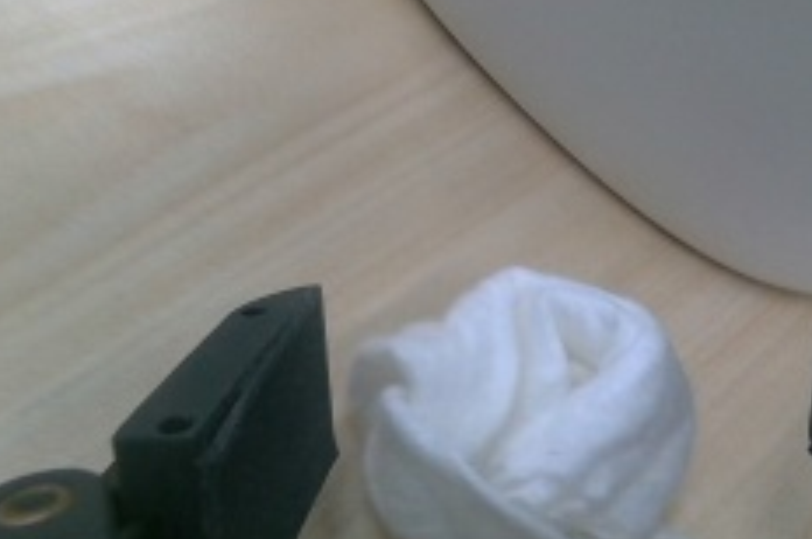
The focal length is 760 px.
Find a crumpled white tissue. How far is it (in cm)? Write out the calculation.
Position in the image: (530, 414)
Edge pixels: (365, 428), (694, 428)
Size in the image = 694 - 365 = 329 px
Physical size ~ 4.4 cm
Distance = focal length * physical size / size in the image = 760 * 4.4 / 329 = 10.2 cm
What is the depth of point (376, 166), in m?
0.155
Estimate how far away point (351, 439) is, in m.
0.107
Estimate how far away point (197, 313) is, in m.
0.130
